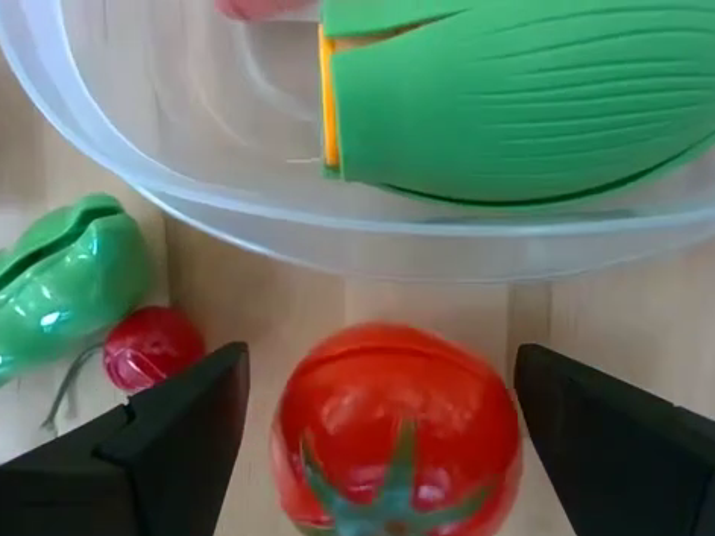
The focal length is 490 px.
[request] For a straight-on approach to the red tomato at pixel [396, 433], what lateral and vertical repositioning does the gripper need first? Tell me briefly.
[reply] Approximately 0.0cm to the right and 0.2cm down.
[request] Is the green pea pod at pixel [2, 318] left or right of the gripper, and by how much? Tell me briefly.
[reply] Best guess: 9.2cm to the left.
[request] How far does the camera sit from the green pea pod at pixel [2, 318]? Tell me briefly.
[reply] The camera is 11.7cm from the green pea pod at pixel [2, 318].
